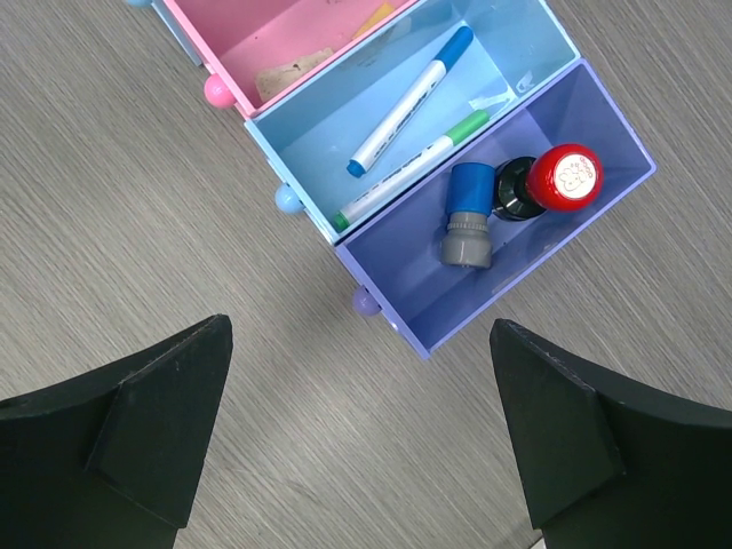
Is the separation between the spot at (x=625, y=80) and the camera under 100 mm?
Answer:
No.
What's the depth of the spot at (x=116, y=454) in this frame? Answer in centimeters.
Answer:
8.1 cm.
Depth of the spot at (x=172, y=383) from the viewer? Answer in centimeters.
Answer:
10.4 cm.
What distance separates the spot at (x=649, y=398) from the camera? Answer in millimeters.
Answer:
80 mm.
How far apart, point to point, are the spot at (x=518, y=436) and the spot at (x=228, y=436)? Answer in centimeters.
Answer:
23.0 cm.
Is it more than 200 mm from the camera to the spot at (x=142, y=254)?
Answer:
Yes.
